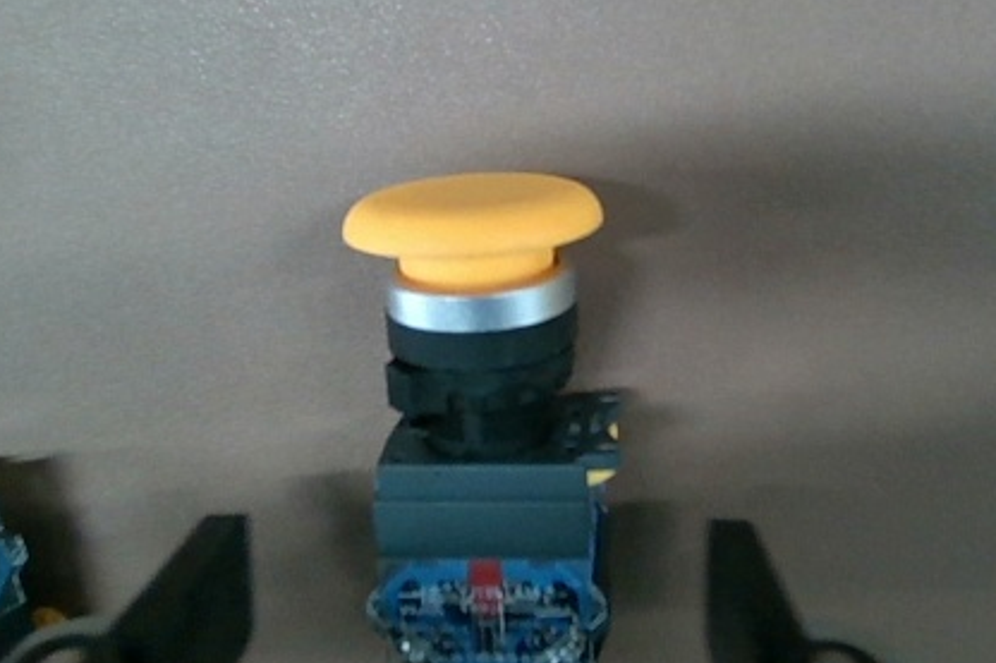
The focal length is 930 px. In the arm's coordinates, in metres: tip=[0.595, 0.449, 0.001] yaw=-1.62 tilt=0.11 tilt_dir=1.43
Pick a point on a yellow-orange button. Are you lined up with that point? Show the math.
Yellow-orange button: at (480, 233)
Spot straight below the gripper: (486, 551)
Gap right in the image ~ 0.005 m
Gap up in the image ~ 0.060 m
Image right, in the arm's axes = (cos(yaw), sin(yaw)) = (cos(-1.62), sin(-1.62)) = (-0.049, -0.999)
Image up, in the arm's axes = (-sin(yaw), cos(yaw)) = (0.999, -0.049)
Move = gap right * image right + gap up * image up = 0.005 * (-0.049, -0.999) + 0.060 * (0.999, -0.049) = (0.060, -0.008) m
New position = tip + move = (0.595, 0.449) + (0.060, -0.008) = (0.655, 0.441) m
Length of the move = sqrt(0.060**2 + (-0.008)**2) = 0.061 m
Lined up (within 0.02 m)? 0.061 >= 0.02, so no
